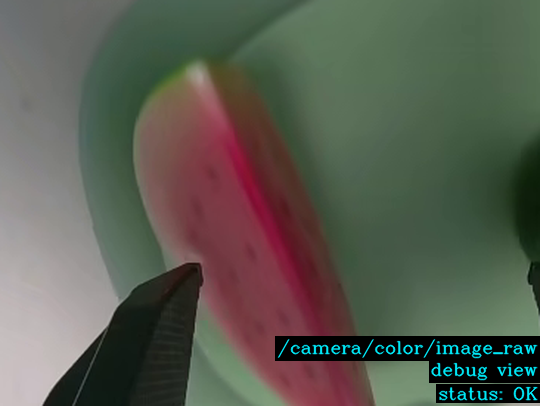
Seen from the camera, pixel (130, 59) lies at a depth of 17.9 cm.
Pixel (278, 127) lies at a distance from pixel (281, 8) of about 3.7 cm.
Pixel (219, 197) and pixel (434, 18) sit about 9.7 cm from each other.
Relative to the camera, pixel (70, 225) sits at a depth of 18.7 cm.
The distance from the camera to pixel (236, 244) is 17.1 cm.
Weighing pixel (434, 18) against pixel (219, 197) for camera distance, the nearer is pixel (219, 197).
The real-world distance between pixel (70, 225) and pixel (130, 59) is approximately 5.4 cm.
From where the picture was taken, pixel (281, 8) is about 18.4 cm away.
